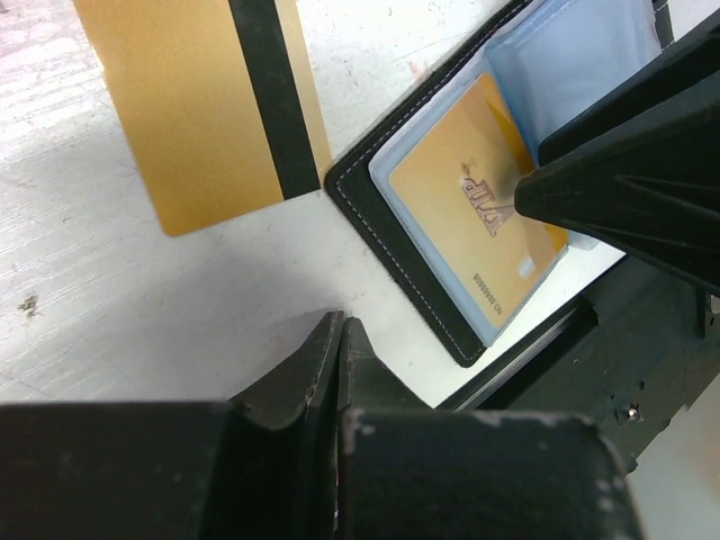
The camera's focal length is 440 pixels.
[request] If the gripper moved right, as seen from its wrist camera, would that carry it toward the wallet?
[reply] yes
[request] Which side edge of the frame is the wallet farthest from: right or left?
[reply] left
